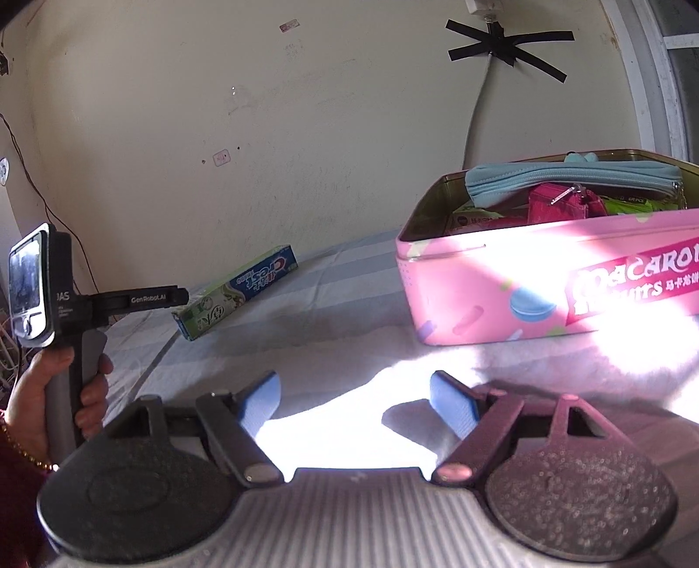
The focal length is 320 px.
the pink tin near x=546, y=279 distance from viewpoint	15cm
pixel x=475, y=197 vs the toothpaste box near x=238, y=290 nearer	pixel x=475, y=197
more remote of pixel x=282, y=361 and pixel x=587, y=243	pixel x=282, y=361
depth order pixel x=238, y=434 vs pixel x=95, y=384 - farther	pixel x=95, y=384
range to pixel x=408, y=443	14cm
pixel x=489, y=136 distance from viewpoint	42cm
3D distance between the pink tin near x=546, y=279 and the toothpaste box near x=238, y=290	35cm
